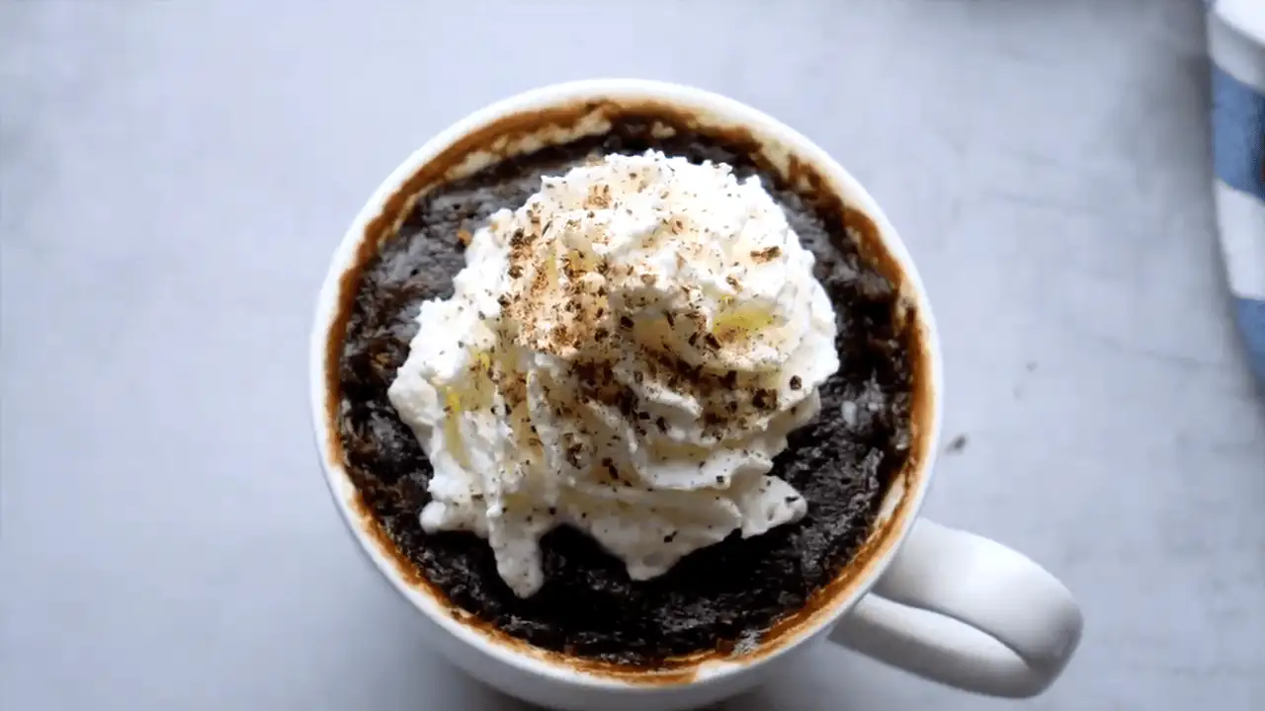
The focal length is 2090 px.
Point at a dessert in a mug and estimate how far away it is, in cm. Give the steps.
Location: (625, 388)
Edge pixels: (342, 373), (908, 404)
Span in the image = sqrt((908 - 342)^2 + (404 - 373)^2) = 567 px
Real span: about 8.1 cm
Depth = focal length * real span / span in the image = 2090 * 8.1 / 567 = 29.9 cm
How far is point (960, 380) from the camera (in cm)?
39.0
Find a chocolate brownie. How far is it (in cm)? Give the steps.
Location: (569, 556)
Edge pixels: (342, 368), (884, 490)
Span in the image = sqrt((884 - 342)^2 + (490 - 368)^2) = 556 px
Real span: about 8.2 cm
Depth = focal length * real span / span in the image = 2090 * 8.2 / 556 = 30.8 cm
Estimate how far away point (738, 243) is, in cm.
29.7
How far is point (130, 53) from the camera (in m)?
0.395
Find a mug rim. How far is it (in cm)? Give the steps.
Location: (577, 666)
Edge pixels: (349, 230), (906, 534)
Span in the image = sqrt((906 - 349)^2 + (534 - 230)^2) = 635 px
Real span: about 9.3 cm
Depth = focal length * real span / span in the image = 2090 * 9.3 / 635 = 30.6 cm
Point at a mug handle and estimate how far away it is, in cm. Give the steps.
Location: (967, 615)
Edge pixels: (863, 597), (1078, 635)
Span in the image = sqrt((1078 - 863)^2 + (635 - 597)^2) = 218 px
Real span: about 3.2 cm
Depth = focal length * real span / span in the image = 2090 * 3.2 / 218 = 30.7 cm
